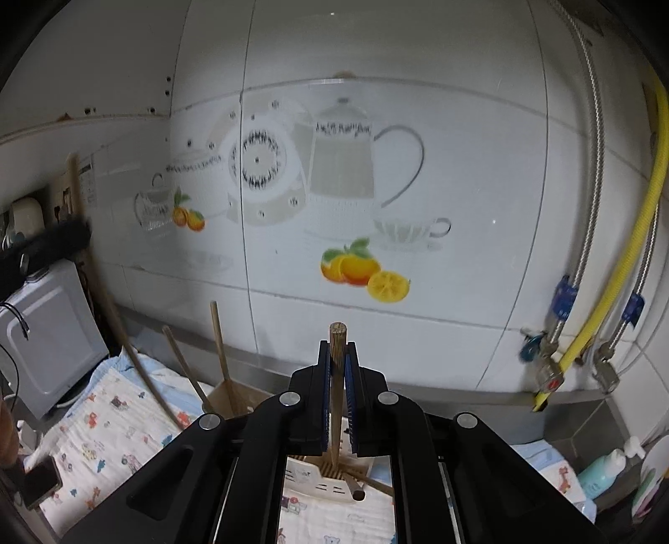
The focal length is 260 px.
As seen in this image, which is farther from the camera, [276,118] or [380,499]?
[380,499]

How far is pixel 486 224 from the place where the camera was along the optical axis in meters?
0.221

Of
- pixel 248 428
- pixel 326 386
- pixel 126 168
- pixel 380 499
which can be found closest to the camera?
pixel 248 428

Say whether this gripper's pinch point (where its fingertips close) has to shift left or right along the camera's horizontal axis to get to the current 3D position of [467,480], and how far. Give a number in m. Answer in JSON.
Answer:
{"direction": "right", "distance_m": 0.033}

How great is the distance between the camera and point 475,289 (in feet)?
0.829

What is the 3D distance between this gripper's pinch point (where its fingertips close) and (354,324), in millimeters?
183

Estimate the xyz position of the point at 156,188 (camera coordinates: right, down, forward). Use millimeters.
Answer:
(-265, -143, 297)

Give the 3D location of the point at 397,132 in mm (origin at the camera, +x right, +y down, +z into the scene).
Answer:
(60, -144, 207)

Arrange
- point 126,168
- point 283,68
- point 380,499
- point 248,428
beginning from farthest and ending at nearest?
point 126,168, point 380,499, point 283,68, point 248,428

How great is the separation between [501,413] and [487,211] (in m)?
0.291

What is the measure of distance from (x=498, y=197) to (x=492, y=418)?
12.26 inches

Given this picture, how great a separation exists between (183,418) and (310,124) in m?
0.482

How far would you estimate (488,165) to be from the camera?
197 mm

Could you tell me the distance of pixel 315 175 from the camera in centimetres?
24.5

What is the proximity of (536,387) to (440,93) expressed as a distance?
41.3cm

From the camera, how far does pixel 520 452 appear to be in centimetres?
28.8

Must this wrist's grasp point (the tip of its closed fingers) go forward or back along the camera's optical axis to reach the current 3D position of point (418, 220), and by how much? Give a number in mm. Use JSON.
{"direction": "forward", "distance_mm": 111}

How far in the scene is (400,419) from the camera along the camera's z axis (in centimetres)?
6.8

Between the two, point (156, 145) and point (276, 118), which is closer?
point (276, 118)

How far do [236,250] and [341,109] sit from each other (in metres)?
0.206

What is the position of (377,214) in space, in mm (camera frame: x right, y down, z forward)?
(43, -70, 248)

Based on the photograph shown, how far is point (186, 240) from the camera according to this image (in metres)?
0.322

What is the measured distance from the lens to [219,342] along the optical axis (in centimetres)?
26.8

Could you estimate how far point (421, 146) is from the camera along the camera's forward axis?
207 millimetres

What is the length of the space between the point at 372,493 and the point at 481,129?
0.456 metres

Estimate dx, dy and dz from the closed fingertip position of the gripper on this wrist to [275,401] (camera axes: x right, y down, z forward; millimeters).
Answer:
(-20, 1, -53)

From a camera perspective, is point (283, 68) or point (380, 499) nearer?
point (283, 68)
